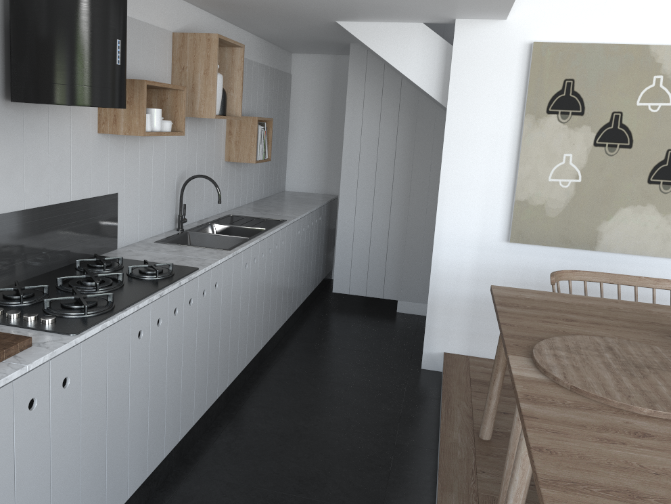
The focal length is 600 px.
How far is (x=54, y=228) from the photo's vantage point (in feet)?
8.38

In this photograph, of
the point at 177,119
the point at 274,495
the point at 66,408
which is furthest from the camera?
the point at 177,119

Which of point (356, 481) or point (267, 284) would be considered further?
point (267, 284)

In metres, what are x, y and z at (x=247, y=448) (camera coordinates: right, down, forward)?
(-0.44, 0.97, 2.99)

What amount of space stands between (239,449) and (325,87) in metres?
3.99

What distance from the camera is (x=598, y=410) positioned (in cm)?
166

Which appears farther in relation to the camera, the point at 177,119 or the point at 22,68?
the point at 177,119

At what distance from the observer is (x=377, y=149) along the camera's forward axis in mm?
5124

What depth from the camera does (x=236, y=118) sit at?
3804 millimetres

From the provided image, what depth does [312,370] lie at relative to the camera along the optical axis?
3.98m

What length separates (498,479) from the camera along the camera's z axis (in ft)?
8.77

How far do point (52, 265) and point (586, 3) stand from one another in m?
3.26

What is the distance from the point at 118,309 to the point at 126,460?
601 mm

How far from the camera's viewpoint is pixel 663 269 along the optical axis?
3.75m

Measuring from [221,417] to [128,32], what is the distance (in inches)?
82.2

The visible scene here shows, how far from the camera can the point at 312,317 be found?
5053 mm

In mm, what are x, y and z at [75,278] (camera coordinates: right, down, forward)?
(-1053, 106, 2375)

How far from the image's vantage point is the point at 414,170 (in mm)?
5101

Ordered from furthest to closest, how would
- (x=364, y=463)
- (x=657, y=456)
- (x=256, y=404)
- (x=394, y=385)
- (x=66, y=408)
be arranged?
(x=394, y=385)
(x=256, y=404)
(x=364, y=463)
(x=66, y=408)
(x=657, y=456)

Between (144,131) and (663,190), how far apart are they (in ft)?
9.71

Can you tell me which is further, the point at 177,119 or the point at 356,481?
the point at 177,119

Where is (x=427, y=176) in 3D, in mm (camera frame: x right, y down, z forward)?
(779, -641, 5089)

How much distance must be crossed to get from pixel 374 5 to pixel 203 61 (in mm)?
1038
